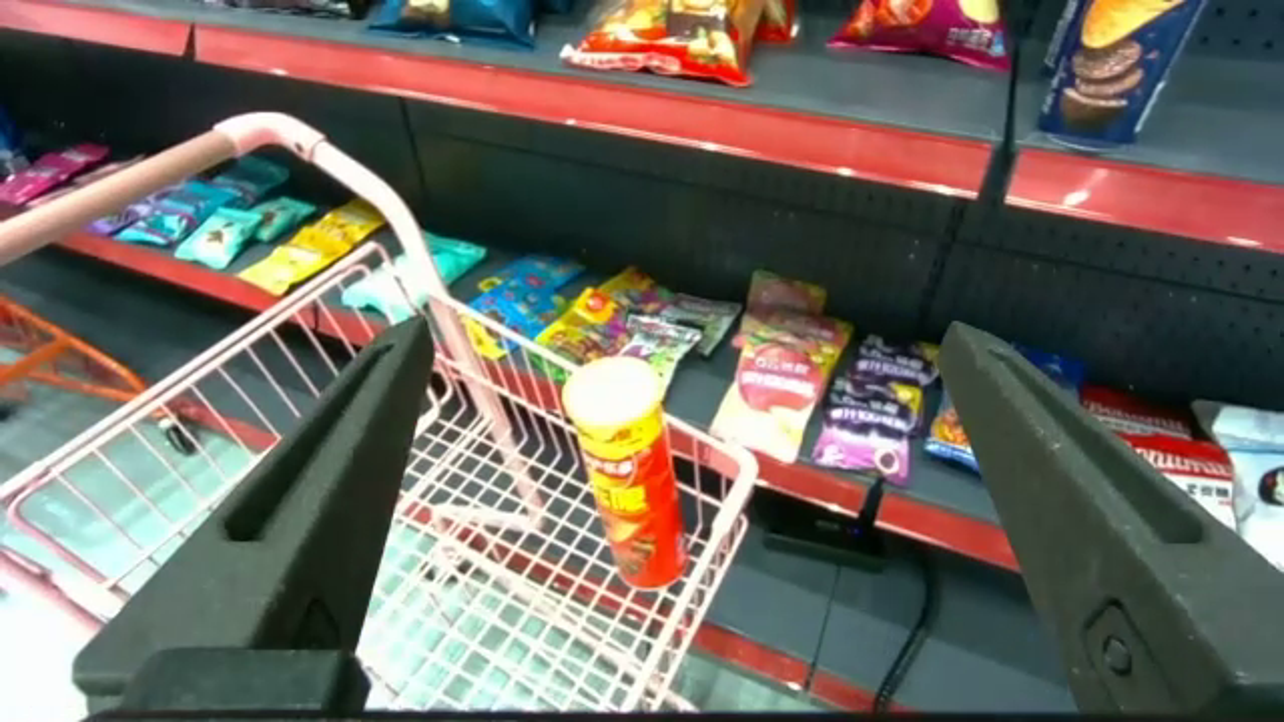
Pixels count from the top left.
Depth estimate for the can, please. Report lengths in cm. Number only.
46.4
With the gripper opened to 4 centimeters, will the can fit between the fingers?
no
